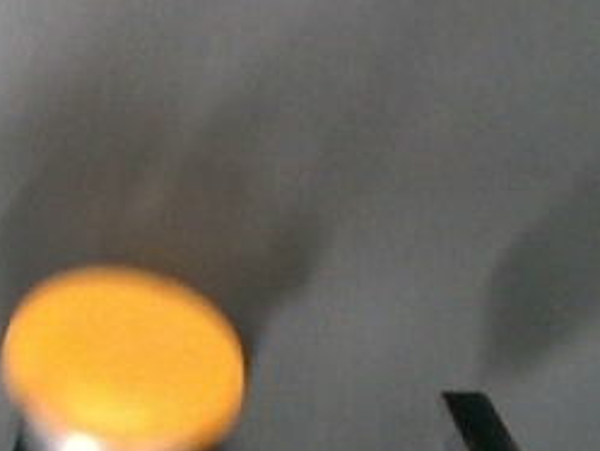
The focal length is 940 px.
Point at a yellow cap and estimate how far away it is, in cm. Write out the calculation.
Position in the image: (119, 358)
Edges: (10, 323), (241, 400)
Apparent span = sqrt((241 - 10)^2 + (400 - 323)^2) = 243 px
True span: about 4.0 cm
Depth = focal length * true span / apparent span = 940 * 4.0 / 243 = 15.5 cm
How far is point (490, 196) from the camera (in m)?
0.16
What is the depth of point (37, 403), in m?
0.15
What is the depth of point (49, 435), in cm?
14.8
